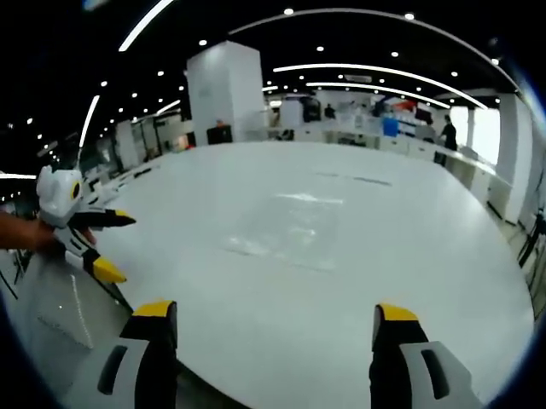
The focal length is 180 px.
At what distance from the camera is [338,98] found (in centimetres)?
427.6

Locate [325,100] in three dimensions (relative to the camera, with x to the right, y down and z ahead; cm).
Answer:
(154.3, -351.2, 439.7)

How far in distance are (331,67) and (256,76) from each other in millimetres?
2963

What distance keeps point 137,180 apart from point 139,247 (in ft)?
2.381

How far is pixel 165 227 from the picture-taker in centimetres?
34.8

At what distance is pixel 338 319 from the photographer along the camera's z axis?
0.166 m

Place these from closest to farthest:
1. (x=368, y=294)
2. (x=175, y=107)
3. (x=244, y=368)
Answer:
(x=244, y=368)
(x=368, y=294)
(x=175, y=107)

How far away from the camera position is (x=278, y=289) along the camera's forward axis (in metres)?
0.212

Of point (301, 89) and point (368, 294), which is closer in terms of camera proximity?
point (368, 294)

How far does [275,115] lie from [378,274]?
8.490ft

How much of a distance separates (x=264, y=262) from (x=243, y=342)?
0.123 metres

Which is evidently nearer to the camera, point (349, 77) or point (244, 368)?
point (244, 368)

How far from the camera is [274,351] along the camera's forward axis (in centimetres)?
14.3

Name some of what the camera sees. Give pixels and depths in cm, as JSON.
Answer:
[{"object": "bag", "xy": [290, 225], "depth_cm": 32.9}]

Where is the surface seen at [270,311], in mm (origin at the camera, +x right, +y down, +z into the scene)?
(-3, 106, 185)

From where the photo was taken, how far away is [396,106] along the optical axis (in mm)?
3665

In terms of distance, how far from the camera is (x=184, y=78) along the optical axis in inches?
123.61

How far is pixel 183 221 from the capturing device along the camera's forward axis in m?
0.366
